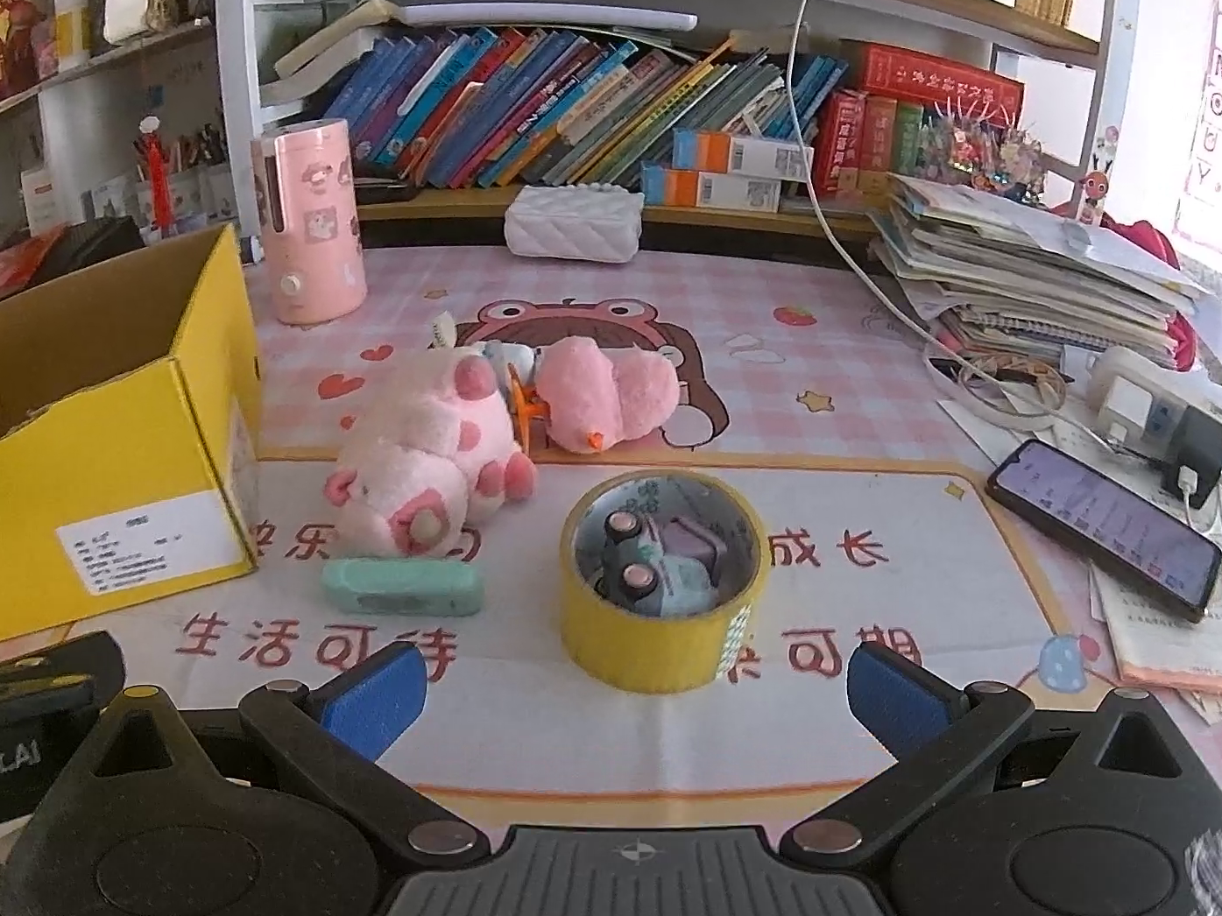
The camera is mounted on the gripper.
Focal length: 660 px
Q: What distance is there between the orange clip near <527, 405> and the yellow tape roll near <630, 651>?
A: 15.3 centimeters
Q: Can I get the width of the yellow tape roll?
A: 7.3 centimeters
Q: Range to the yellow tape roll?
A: 22.8 centimeters
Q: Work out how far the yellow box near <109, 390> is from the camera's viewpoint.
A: 18.9 centimeters
